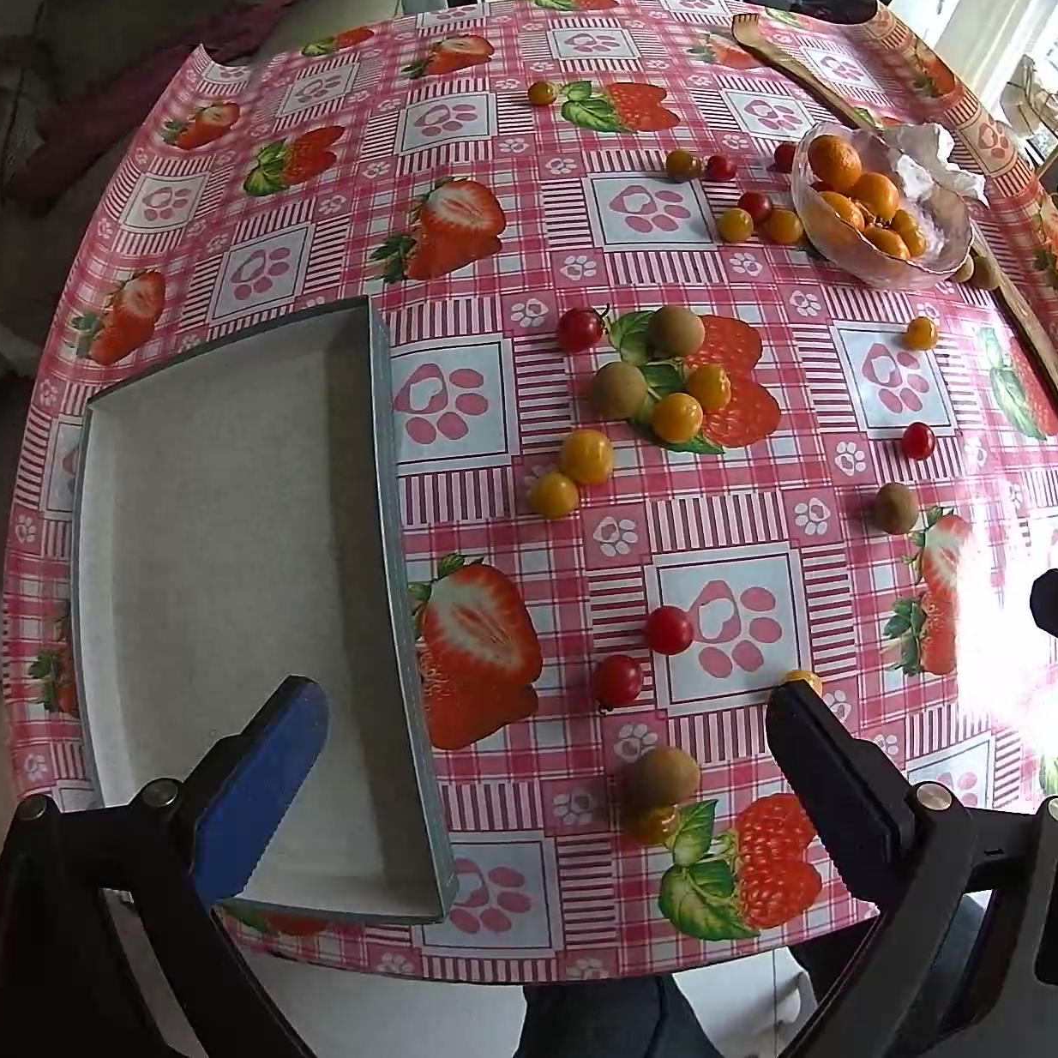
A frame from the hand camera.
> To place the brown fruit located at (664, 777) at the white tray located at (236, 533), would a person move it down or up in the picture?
up
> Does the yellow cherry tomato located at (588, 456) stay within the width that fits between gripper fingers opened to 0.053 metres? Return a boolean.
true
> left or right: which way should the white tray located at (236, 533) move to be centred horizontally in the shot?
right
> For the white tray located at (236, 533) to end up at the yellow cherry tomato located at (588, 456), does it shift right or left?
right
